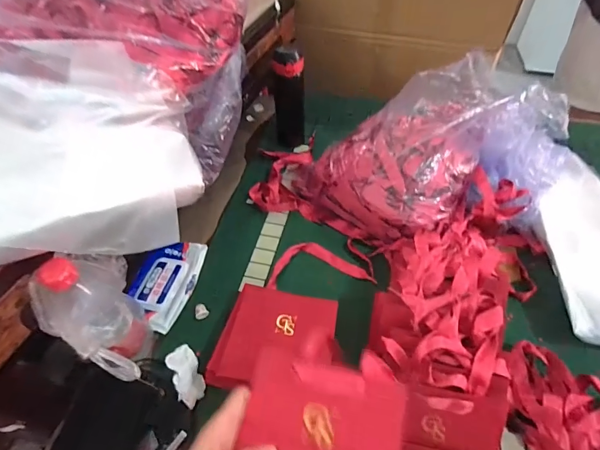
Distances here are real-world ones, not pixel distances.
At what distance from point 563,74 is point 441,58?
35.2 cm

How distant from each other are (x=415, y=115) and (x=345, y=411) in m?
0.532

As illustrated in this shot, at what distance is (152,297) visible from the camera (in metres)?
0.583

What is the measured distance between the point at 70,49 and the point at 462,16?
0.794m

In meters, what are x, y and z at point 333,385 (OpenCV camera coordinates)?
(0.030, 0.146, 0.337)

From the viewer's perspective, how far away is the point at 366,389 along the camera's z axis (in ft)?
1.092

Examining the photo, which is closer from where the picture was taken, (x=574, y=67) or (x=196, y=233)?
(x=196, y=233)

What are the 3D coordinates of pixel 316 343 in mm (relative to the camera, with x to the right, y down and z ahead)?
(17, 118, 369)

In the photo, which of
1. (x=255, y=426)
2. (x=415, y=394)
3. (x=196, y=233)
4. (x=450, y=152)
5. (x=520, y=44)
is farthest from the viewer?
(x=520, y=44)

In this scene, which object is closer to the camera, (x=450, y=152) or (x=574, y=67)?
(x=450, y=152)

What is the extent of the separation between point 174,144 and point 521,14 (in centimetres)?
240.5

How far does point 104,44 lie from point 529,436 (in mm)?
673

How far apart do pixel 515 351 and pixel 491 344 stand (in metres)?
0.127

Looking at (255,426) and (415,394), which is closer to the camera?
(255,426)

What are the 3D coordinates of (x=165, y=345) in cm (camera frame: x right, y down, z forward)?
(-20.1, 18.1, 55.4)

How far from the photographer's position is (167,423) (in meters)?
0.479

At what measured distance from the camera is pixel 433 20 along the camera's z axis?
2.763 ft

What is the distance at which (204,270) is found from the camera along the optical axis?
0.630 metres

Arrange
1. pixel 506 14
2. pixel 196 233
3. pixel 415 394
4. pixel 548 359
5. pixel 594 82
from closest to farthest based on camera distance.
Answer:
pixel 415 394 < pixel 548 359 < pixel 196 233 < pixel 506 14 < pixel 594 82

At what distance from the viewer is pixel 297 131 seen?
32.23 inches

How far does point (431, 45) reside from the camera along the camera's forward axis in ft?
2.860

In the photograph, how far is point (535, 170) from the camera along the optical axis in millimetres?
597

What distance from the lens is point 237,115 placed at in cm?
57.1
